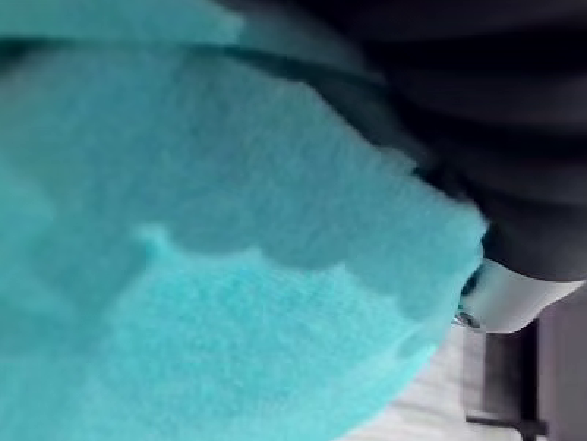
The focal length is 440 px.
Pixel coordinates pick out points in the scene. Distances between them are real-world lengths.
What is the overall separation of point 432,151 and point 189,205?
3.9cm

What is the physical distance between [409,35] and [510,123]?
0.018 m

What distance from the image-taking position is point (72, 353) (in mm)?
70

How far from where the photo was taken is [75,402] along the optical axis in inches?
2.85

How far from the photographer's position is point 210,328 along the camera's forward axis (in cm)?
7.1

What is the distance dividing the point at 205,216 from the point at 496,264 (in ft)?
0.183

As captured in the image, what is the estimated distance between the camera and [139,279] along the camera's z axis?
6.8 centimetres

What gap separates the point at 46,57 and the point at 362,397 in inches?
2.94

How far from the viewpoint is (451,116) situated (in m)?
0.066

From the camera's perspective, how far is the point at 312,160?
0.068 metres

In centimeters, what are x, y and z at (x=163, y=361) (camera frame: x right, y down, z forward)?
(-2.0, 2.3, 7.3)

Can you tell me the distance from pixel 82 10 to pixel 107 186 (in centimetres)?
2.0

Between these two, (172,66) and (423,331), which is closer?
(172,66)

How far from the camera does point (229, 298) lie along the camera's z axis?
0.230 ft

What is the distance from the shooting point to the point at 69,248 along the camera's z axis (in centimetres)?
6.6

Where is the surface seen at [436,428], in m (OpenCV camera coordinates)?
(0.360, 0.524, 1.053)

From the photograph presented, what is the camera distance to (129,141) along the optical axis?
0.062 m

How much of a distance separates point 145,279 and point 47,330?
0.016m

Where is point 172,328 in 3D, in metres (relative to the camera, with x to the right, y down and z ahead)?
(-0.019, 0.017, 0.071)
